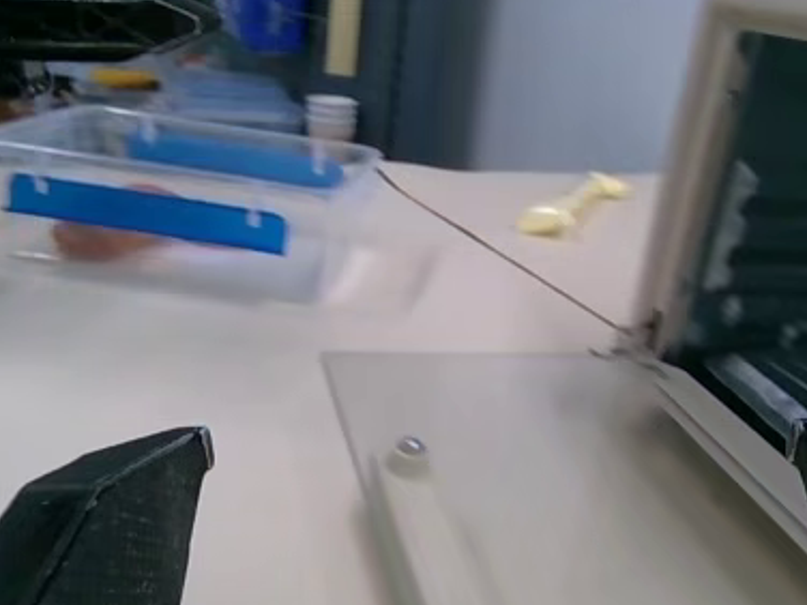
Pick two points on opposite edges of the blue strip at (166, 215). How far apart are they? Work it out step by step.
Actual size ≈ 13.5 cm
Edge pixels: (12, 190), (285, 235)
Apparent size = √((285 - 12)² + (235 - 190)²) = 277 px
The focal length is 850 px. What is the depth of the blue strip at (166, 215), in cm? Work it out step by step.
Distance = focal length × actual size / apparent size = 850 × 13.5 / 277 = 41.4 cm
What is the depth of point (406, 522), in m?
0.273
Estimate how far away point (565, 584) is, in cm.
27.8
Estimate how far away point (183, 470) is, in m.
0.095
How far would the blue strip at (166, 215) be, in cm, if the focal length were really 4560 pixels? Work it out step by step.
Distance = focal length × actual size / apparent size = 4560 × 13.5 / 277 = 222.2 cm
